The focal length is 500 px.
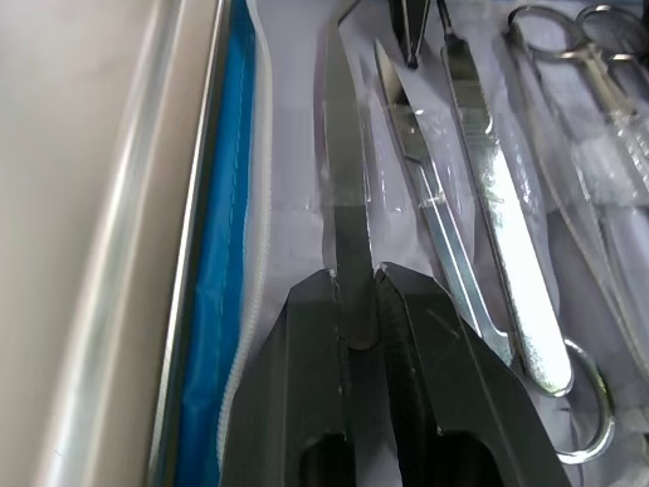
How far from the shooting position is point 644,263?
0.111 meters

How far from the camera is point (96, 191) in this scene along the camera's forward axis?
126mm

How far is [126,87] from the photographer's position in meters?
0.145

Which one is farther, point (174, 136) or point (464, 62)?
point (464, 62)

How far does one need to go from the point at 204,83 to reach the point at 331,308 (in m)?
0.068

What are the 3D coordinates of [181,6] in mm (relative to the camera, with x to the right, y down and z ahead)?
(-39, -64, 130)

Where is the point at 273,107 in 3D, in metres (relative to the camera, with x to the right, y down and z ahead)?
(-0.014, -0.037, 0.134)

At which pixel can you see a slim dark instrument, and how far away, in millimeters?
(341, 157), 124 millimeters

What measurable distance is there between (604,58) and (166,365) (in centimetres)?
15.2

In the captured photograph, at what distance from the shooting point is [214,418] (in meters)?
0.090

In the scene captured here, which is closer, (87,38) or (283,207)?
(283,207)

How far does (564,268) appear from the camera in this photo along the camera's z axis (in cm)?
11.3

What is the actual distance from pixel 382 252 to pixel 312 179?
2.7 cm

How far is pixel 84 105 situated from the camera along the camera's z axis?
0.141 meters

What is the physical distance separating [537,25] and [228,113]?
4.09 inches

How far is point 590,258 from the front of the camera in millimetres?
113

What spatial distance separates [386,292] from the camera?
0.286 feet
